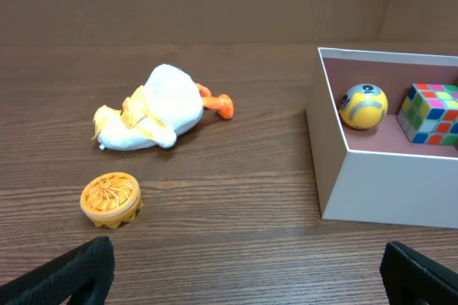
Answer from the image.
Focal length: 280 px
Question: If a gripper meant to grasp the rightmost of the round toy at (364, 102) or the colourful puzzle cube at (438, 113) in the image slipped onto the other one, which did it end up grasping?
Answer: The round toy

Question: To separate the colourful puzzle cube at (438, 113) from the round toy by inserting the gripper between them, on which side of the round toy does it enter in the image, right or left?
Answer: Right

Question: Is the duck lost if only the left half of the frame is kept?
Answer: No

